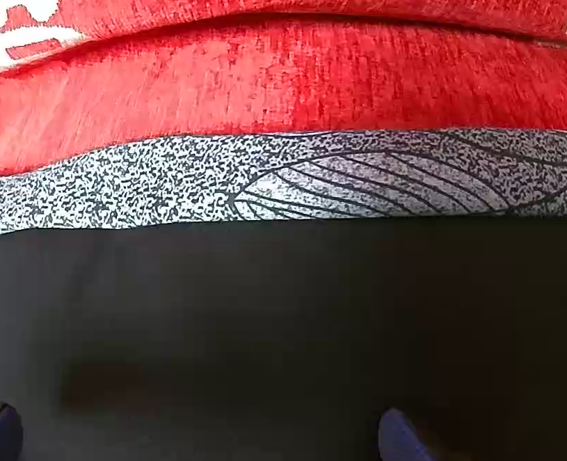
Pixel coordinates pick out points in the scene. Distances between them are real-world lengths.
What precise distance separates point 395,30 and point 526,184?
98 mm

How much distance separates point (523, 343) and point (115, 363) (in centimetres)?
14.6

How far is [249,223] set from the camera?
157mm

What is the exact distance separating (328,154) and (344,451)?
10.4cm

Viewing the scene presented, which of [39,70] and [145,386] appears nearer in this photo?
[145,386]

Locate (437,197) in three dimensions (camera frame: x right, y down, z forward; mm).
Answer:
(57, -13, 151)

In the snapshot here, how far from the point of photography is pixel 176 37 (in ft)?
0.671

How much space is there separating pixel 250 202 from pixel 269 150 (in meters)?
0.022

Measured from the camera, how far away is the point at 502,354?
129 mm

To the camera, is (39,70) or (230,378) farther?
(39,70)

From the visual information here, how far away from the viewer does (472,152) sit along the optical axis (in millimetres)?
153

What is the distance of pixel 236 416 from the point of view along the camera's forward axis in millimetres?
129

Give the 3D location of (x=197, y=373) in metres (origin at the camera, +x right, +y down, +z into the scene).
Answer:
(-0.028, 0.048, 0.136)

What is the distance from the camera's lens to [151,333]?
14.3 cm

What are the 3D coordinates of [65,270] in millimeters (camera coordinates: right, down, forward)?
(-88, 15, 157)

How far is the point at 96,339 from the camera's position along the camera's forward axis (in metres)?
0.144

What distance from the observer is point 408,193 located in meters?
0.152

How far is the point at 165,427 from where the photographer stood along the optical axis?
0.129m

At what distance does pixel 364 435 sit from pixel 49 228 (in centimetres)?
15.2

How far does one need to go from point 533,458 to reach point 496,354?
0.040 m
